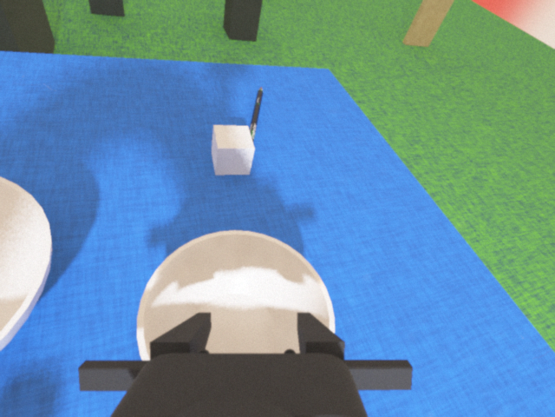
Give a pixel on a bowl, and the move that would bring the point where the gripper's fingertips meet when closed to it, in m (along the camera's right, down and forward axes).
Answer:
[235, 293], offset (-0.018, -0.001, 0.053)

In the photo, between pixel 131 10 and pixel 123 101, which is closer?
pixel 123 101

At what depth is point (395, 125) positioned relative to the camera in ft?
5.582

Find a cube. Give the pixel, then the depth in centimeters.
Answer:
[231,149], 28.6 centimeters

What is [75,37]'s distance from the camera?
1577mm

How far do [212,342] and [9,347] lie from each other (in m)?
0.116

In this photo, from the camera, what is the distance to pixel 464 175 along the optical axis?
153.6 centimetres

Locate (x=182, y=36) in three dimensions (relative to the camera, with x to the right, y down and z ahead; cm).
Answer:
(-55.5, -100.1, 183.2)

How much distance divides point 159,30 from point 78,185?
6.313ft

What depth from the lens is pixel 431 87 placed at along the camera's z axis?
2146mm

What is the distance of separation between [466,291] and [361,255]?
3.90 inches

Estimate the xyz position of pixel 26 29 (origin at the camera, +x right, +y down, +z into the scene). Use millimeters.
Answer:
(-892, -633, 1114)

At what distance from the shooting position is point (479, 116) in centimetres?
200.6

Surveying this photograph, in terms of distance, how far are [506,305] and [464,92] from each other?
94.79 inches

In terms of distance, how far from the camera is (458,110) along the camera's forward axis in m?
1.997

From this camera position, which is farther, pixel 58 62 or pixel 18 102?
pixel 58 62

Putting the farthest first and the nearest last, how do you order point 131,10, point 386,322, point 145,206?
point 131,10 → point 145,206 → point 386,322

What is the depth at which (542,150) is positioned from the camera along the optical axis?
1.890 meters

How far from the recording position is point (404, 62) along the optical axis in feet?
7.650

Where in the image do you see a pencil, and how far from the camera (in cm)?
(256, 114), 37.6 cm
